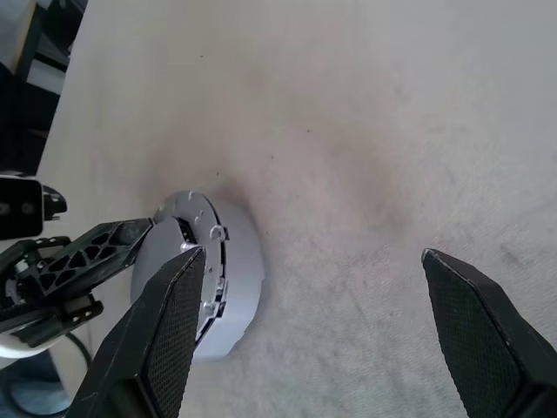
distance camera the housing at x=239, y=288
roughly 16.9 centimetres
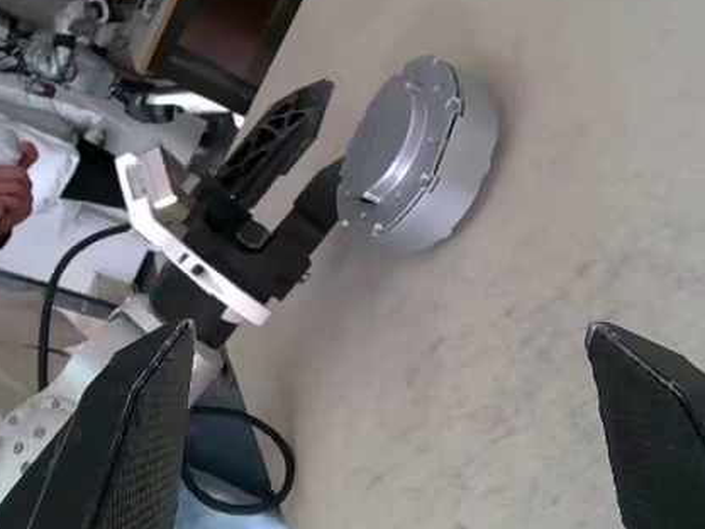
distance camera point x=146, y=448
roughly 7.9 centimetres
